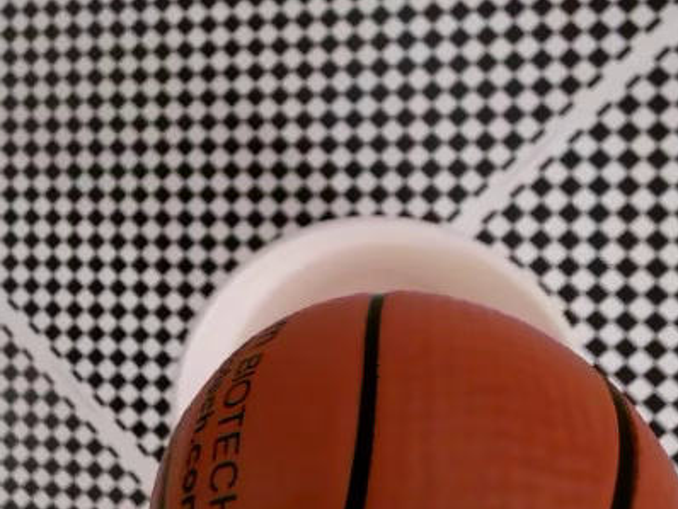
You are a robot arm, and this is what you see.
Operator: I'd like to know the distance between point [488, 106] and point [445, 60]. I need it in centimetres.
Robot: Approximately 2.2 cm
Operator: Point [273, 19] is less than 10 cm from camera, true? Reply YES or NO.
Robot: NO
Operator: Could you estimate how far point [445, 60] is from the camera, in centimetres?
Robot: Approximately 20.7 cm
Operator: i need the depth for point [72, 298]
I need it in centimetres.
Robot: Approximately 22.5 cm
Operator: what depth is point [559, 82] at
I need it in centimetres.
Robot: Approximately 20.4 cm
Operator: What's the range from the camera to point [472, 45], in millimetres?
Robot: Approximately 206 mm
